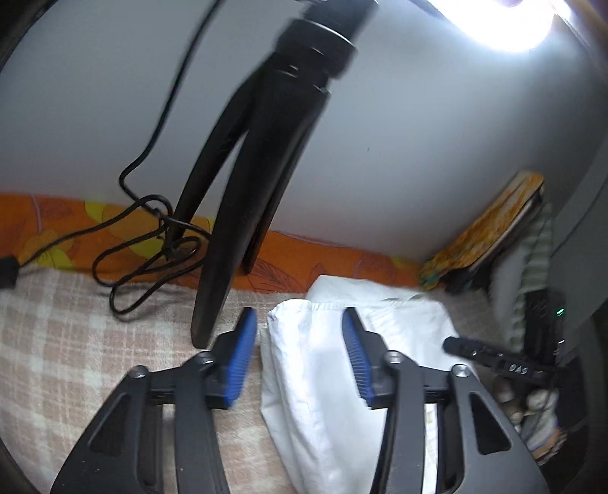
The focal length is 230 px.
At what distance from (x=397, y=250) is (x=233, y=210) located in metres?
0.31

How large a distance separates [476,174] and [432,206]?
9.0 centimetres

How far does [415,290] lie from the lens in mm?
331

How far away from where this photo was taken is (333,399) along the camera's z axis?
0.405 feet

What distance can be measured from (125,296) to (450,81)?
1.062ft

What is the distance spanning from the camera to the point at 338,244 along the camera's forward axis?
292 millimetres

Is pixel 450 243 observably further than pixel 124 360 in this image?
Yes

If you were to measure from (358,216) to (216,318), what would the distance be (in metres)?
0.20

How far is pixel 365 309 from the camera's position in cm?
19.3

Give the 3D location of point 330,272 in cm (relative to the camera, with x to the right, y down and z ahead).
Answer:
(3.2, 2.3, 25.4)

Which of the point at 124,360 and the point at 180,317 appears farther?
the point at 180,317

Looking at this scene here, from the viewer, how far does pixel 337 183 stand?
21.9 cm

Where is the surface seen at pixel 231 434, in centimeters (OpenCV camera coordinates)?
(-4.2, 10.9, 10.3)

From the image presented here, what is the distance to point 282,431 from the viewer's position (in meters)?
0.12

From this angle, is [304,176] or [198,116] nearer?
[198,116]

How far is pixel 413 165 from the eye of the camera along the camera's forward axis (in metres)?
0.22

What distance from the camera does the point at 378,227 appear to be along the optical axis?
0.29 meters
